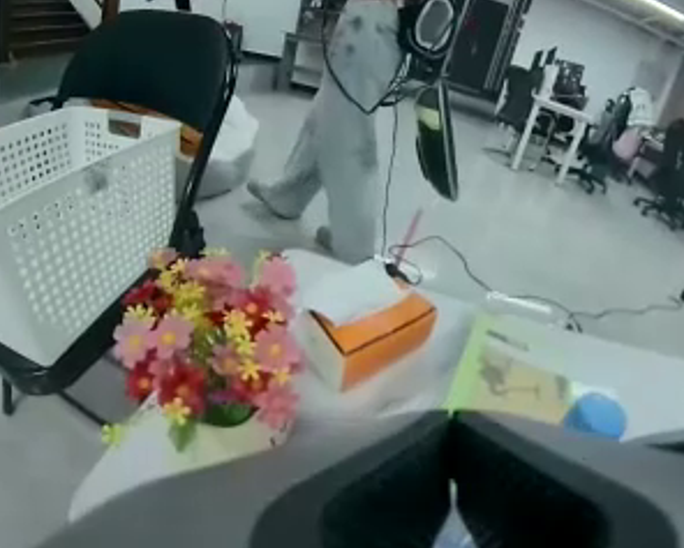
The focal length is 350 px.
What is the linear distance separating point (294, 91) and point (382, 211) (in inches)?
118.35

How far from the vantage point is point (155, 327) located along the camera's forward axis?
23.2 centimetres

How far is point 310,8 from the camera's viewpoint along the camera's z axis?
3.519m

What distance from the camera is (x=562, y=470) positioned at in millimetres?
60

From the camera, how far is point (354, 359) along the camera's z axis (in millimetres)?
380

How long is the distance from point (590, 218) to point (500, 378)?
8.577 ft

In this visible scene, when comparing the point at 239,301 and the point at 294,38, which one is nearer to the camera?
the point at 239,301

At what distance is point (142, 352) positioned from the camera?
0.722 feet

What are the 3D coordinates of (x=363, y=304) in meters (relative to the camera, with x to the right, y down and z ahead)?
(0.024, 0.035, 0.402)

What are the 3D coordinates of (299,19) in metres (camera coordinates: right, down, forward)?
(-0.667, -2.971, 3.625)

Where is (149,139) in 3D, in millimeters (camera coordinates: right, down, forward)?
(-270, -173, 452)

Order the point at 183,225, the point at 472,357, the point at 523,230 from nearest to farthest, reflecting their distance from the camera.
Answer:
1. the point at 472,357
2. the point at 183,225
3. the point at 523,230

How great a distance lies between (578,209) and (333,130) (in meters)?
2.372

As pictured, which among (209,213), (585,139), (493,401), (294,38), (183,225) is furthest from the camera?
(294,38)

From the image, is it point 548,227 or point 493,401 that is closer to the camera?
point 493,401

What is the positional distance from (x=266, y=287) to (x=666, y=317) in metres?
1.971

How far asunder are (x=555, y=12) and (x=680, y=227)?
3.737 meters

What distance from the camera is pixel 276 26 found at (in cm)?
383.4

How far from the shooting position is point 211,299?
0.266 metres

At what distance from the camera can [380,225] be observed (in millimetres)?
1665

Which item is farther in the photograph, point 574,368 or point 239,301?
point 574,368

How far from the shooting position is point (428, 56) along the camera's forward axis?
839 mm
